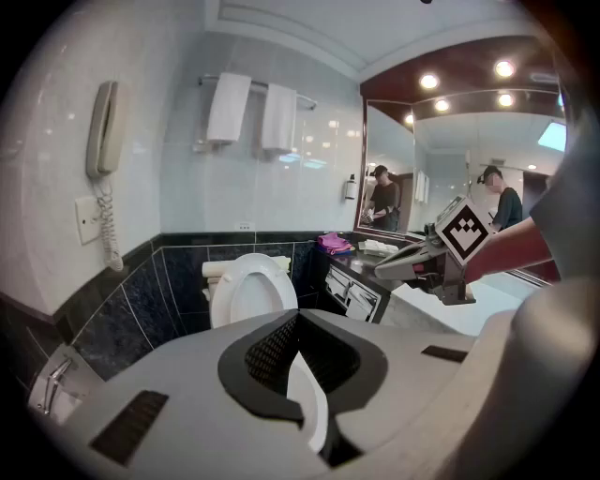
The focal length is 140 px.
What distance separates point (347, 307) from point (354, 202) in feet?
2.286

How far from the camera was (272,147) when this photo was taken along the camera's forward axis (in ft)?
1.811

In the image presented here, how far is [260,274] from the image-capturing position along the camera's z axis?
541 millimetres

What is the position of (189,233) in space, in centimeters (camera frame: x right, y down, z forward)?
(-50.2, -1.9, 57.0)

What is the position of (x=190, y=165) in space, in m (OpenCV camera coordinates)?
(-0.470, -0.321, 0.498)

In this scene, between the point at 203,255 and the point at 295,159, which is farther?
the point at 295,159

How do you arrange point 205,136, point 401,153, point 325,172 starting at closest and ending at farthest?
point 205,136
point 325,172
point 401,153

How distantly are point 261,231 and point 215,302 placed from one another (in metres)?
0.398

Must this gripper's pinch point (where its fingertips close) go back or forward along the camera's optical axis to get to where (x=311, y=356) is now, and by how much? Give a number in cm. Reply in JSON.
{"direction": "back", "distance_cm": 2.4}

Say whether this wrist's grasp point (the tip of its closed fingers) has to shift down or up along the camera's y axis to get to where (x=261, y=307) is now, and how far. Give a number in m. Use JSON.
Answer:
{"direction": "down", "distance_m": 0.247}

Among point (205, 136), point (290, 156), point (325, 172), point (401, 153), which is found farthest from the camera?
point (401, 153)

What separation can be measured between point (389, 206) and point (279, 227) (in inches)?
32.34

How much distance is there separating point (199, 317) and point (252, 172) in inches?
34.28

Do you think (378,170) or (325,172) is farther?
(378,170)

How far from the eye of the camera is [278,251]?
0.794 meters

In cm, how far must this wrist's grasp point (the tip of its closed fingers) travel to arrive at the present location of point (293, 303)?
56.5

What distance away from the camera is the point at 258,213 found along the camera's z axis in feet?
2.273

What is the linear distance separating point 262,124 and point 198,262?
757 mm

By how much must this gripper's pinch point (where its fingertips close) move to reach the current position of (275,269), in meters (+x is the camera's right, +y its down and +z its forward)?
(-0.102, 0.080, 0.475)

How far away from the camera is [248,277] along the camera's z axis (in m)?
0.538

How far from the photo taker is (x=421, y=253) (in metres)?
0.182

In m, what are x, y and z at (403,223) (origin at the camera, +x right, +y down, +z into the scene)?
(0.791, -0.107, 0.912)

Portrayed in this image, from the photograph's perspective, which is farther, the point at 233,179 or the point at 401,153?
the point at 401,153

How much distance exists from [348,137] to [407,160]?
23.04 inches

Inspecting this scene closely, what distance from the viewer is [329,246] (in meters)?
0.802

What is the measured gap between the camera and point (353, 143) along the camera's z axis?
0.838 m

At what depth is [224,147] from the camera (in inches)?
21.29
